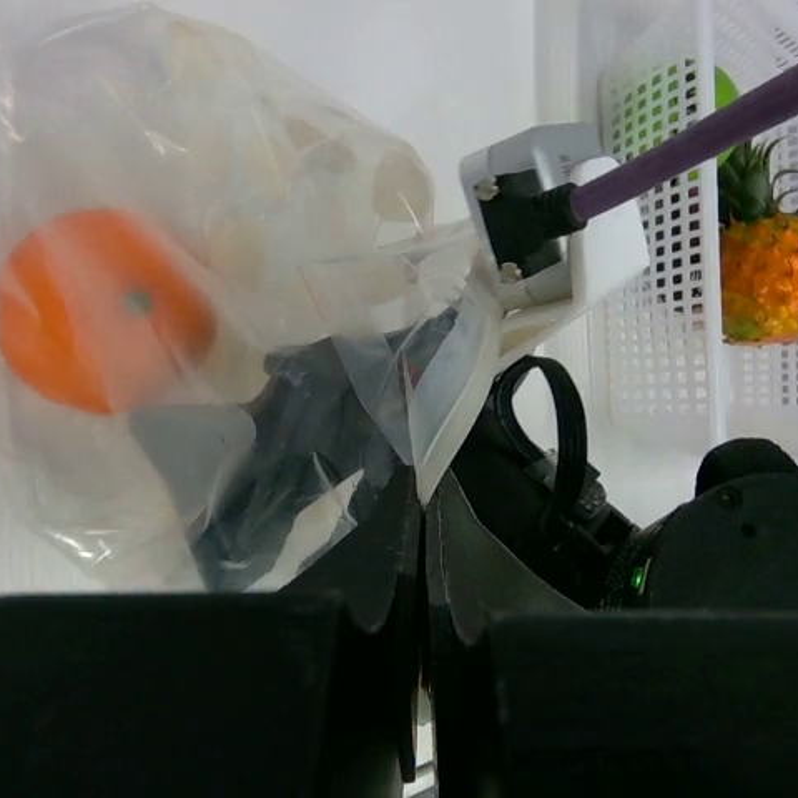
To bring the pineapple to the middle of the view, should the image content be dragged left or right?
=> Left.
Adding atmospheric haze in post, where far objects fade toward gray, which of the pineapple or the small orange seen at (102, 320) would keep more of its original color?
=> The small orange.
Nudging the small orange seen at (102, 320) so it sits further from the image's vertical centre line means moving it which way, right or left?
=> Left.
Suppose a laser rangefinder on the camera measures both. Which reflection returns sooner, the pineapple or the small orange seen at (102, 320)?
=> The small orange.
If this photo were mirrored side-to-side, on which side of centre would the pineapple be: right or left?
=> Left.
